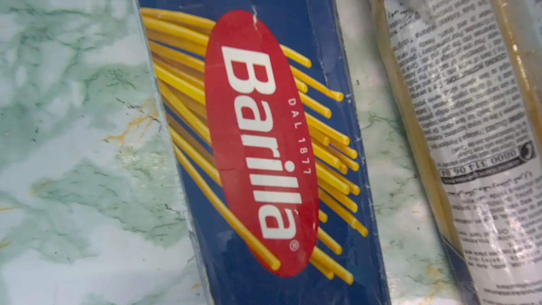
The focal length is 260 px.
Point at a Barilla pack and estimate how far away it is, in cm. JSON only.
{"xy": [243, 27], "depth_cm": 8.7}
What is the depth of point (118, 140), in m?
0.119
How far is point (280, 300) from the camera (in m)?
0.088
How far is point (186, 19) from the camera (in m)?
0.085
